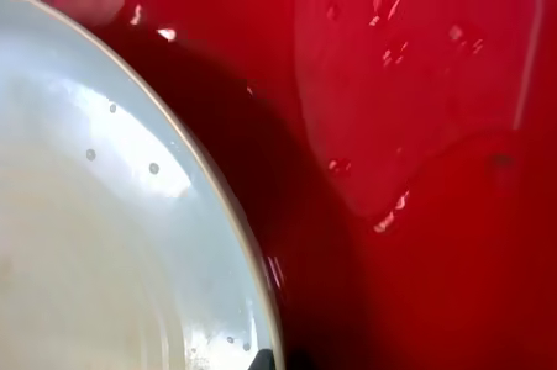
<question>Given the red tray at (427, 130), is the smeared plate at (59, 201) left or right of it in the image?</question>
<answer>Left.</answer>
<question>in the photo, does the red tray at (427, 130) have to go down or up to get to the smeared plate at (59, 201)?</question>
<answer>Down.</answer>
